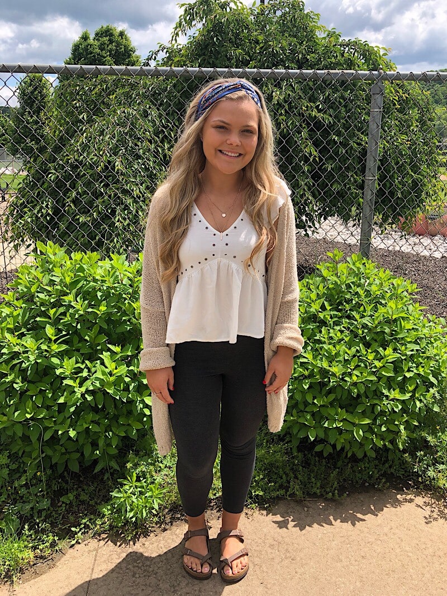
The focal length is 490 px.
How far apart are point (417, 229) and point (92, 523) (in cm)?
691

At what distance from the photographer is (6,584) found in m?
2.05

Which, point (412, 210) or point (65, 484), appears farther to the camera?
point (412, 210)

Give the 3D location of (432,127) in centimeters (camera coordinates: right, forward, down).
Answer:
(186, 439, -152)

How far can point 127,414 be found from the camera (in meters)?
2.49

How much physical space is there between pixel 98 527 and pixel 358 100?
3.59 m

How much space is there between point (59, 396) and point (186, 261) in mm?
1042

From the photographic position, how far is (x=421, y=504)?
251cm

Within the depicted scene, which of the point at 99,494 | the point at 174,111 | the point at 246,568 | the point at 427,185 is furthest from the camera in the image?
the point at 427,185

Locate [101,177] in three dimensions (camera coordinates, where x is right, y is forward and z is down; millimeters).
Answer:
(-893, 3609, -883)

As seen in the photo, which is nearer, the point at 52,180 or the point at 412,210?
the point at 52,180

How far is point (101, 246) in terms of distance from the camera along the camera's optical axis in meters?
3.87

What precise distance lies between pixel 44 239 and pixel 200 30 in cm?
224

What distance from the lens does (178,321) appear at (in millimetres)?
1770

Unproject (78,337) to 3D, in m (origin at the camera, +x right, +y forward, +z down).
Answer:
(-0.73, 2.49, 0.20)

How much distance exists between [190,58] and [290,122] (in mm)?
1183

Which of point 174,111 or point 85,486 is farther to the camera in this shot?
point 174,111

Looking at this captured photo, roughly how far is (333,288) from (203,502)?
1.37 metres

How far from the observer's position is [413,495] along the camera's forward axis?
2578mm

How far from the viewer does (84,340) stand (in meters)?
2.52

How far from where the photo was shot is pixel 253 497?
254 centimetres

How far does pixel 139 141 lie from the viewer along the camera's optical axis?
360 cm

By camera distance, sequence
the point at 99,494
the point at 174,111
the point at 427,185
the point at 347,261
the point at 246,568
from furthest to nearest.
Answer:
the point at 427,185 > the point at 174,111 > the point at 347,261 > the point at 99,494 > the point at 246,568
